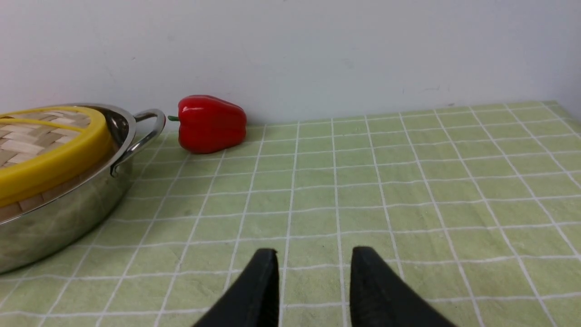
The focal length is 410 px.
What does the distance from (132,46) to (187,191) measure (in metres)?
0.214

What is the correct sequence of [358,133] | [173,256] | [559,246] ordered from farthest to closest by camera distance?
[358,133] > [173,256] > [559,246]

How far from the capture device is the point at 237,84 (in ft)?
1.800

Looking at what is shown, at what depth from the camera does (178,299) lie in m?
0.322

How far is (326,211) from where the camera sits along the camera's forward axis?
15.48 inches

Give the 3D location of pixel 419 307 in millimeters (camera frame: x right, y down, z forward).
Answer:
(24, 27, 82)

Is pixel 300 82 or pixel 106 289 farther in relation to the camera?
pixel 300 82

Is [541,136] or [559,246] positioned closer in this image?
[559,246]

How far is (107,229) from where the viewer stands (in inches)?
16.24

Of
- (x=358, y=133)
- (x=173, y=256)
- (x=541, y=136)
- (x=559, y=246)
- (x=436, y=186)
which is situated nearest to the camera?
(x=559, y=246)

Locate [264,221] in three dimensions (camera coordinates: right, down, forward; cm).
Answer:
(-3.3, 4.8, 39.3)

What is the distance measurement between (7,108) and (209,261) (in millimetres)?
445

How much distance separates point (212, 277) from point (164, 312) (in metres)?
0.044

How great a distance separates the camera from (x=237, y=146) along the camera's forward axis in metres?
0.534

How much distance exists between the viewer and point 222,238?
379 millimetres

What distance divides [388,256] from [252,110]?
314 millimetres

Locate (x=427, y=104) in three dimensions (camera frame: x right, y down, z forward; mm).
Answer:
(171, -89, 552)

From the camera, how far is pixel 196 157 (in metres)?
0.520

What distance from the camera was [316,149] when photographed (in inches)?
19.76

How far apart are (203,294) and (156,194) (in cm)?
17.4

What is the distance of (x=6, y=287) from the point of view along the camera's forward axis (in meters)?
0.355

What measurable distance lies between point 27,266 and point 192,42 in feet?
1.011

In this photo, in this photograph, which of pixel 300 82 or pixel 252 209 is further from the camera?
pixel 300 82
